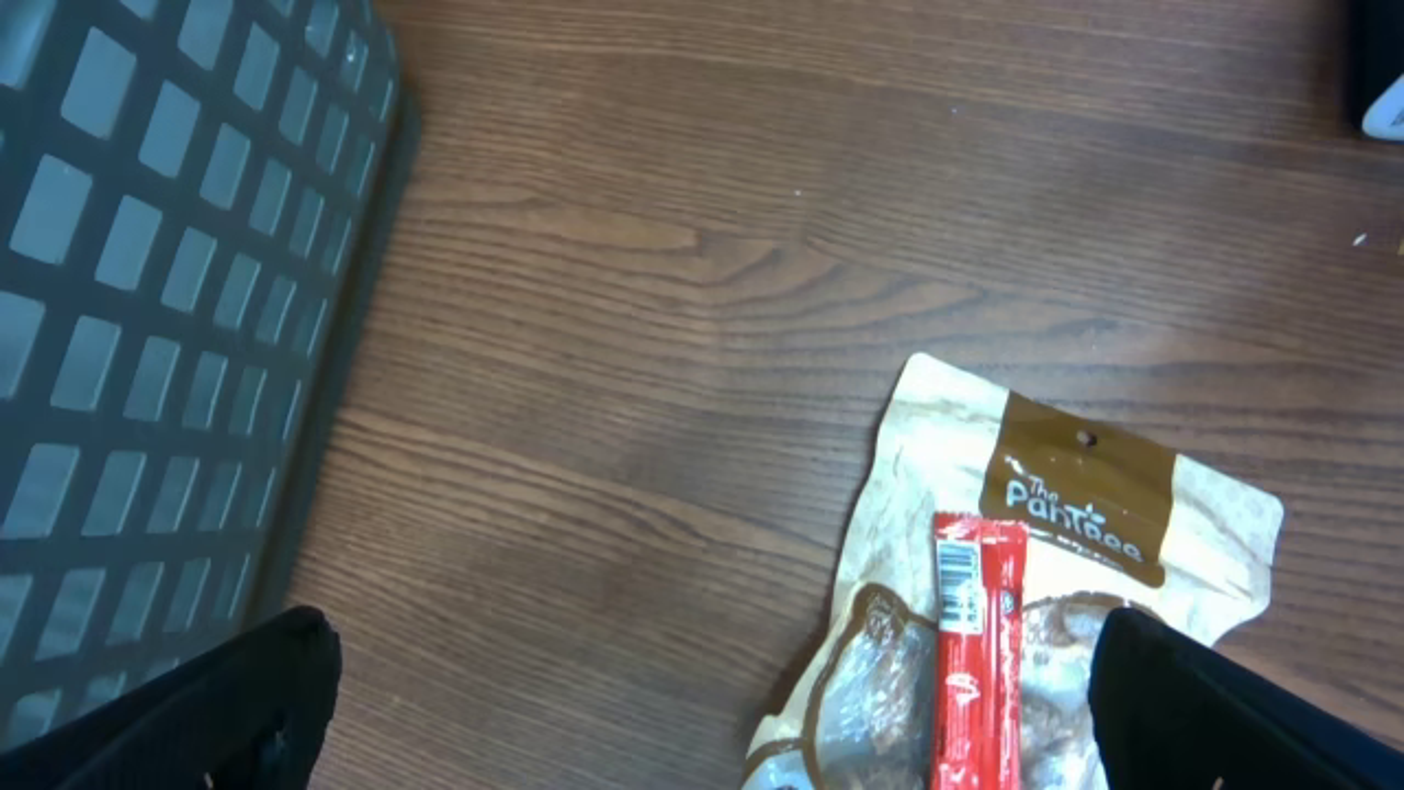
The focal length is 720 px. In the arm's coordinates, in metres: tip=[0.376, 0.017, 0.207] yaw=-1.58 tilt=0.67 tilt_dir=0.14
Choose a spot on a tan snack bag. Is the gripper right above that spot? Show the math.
Tan snack bag: at (1152, 529)
Going straight down, the gripper lands at: (763, 580)
Gap right in the image ≈ 0.151 m
Gap up in the image ≈ 0.021 m
Image right, in the arm's axes = (cos(yaw), sin(yaw)) = (cos(-1.58), sin(-1.58)) = (-0.009, -1.000)
Image up, in the arm's axes = (-sin(yaw), cos(yaw)) = (1.000, -0.009)
Move = gap right × image right + gap up × image up = 0.151 × (-0.009, -1.000) + 0.021 × (1.000, -0.009) = (0.020, -0.151) m
Target = tip + move = (0.376, 0.017) + (0.020, -0.151) = (0.396, -0.134) m
Distance to move = √(0.020² + (-0.151)²) = 0.152 m
Lined up (within 0.02 m)? 0.152 ≥ 0.02, so no
